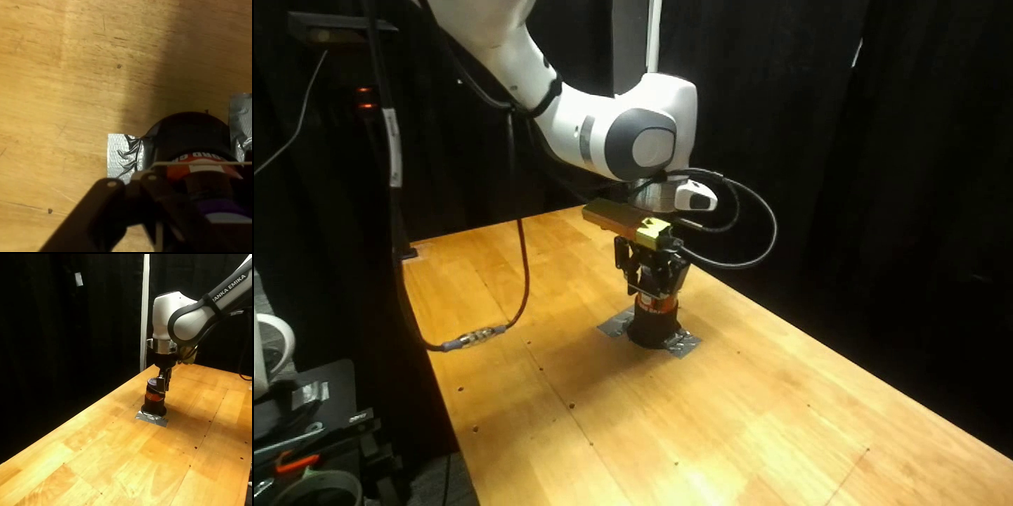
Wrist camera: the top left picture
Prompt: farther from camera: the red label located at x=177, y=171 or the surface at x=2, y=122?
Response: Probably the surface at x=2, y=122.

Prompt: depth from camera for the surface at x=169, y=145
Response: 20.2 cm or so.

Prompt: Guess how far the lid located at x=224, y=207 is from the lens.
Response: Depth: 11.9 cm.

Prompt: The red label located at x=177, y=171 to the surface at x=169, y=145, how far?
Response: I'd say 5.1 cm.

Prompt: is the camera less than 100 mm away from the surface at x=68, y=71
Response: no

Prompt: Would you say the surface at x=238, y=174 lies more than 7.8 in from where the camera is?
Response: no

